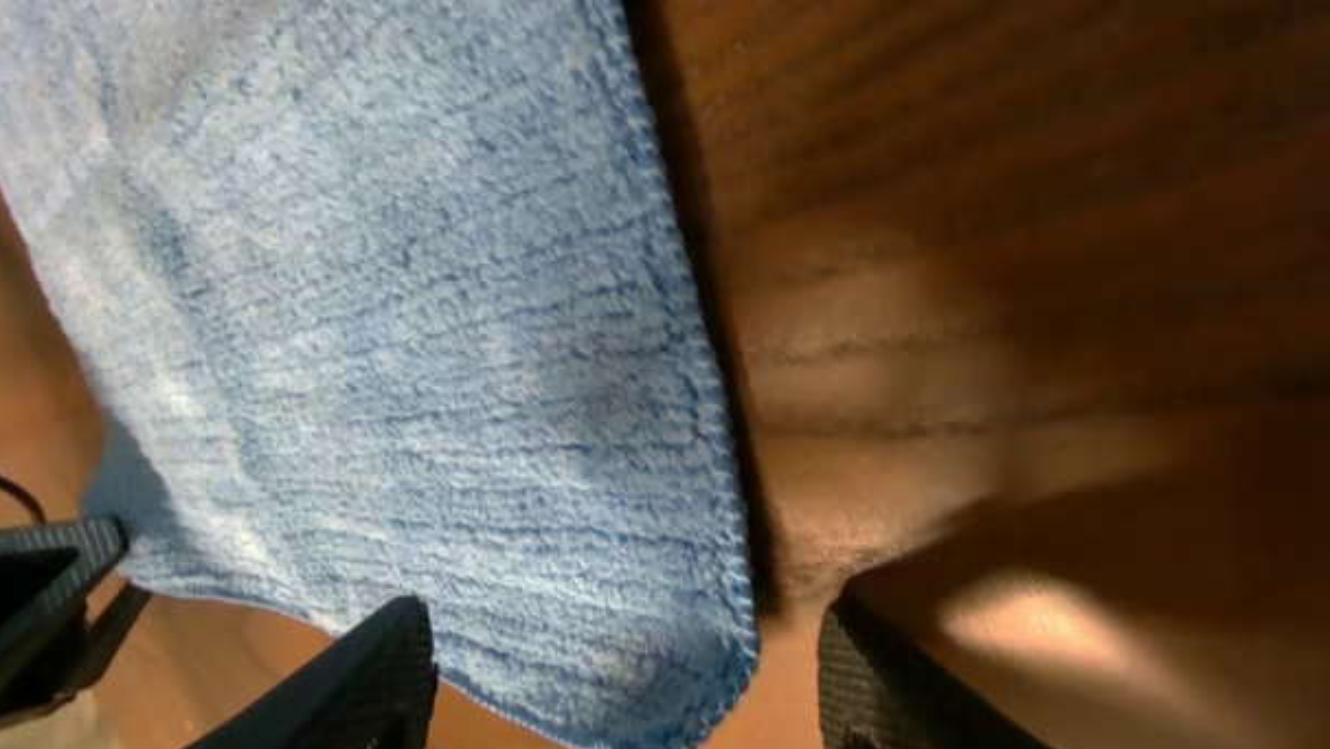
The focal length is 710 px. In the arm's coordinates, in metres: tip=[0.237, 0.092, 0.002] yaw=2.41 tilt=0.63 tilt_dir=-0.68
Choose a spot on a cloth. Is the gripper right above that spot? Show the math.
Cloth: at (332, 185)
Going straight down, the gripper lands at: (664, 608)
Offset right in the picture ~ -0.069 m
Offset up in the picture ~ 0.052 m
Picture right, in the arm's axes = (cos(yaw), sin(yaw)) = (cos(2.41), sin(2.41)) = (-0.744, 0.668)
Picture up, in the arm's axes = (-sin(yaw), cos(yaw)) = (-0.668, -0.744)
Move = offset right * picture right + offset up * picture up = -0.069 * (-0.744, 0.668) + 0.052 * (-0.668, -0.744) = (0.017, -0.085) m
Target = tip + move = (0.237, 0.092) + (0.017, -0.085) = (0.254, 0.007) m
Distance to move = sqrt(0.017**2 + (-0.085)**2) = 0.087 m
Lined up (within 0.02 m)? 0.087 >= 0.02, so no
